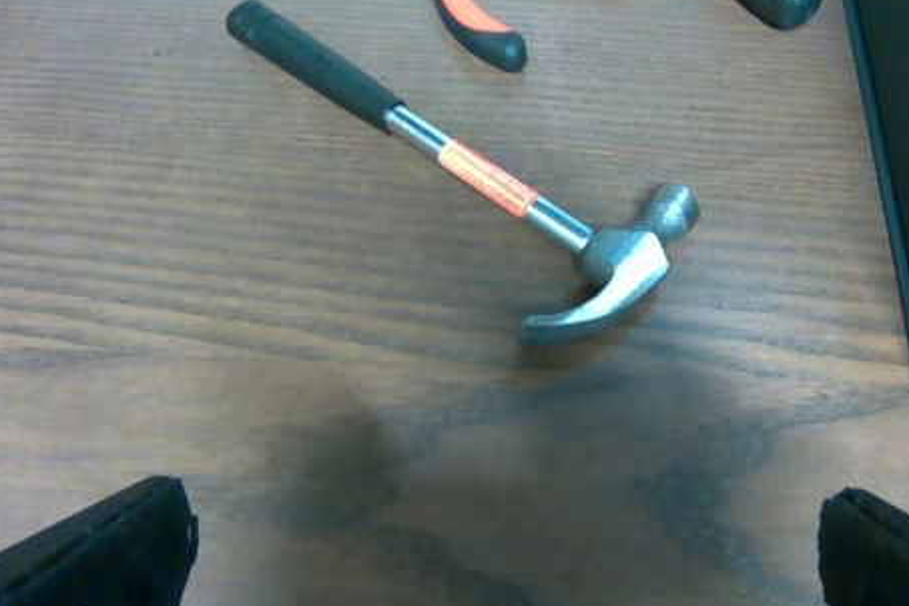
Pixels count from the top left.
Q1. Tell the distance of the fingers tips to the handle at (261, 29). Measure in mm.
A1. Something like 209mm.

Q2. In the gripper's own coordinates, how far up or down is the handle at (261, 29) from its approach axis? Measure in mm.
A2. Move 54mm up.

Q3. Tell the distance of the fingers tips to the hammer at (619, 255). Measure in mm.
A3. Something like 102mm.

